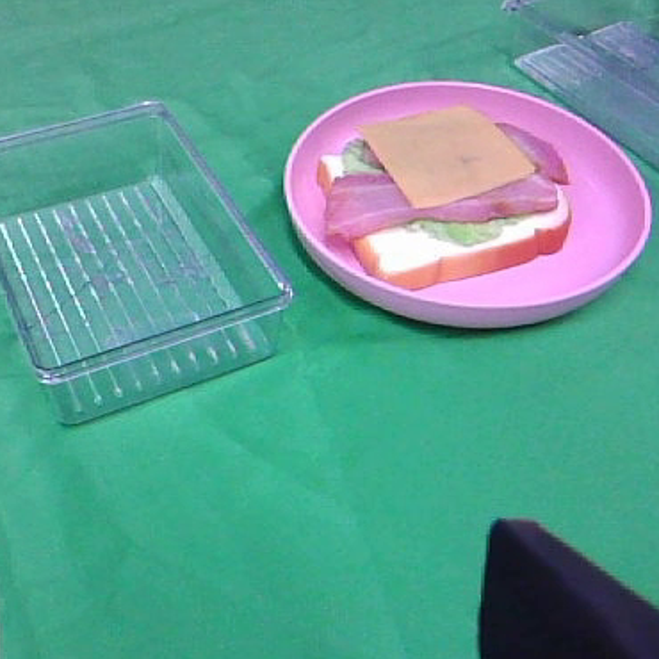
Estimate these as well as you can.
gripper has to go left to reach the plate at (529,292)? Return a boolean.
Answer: False
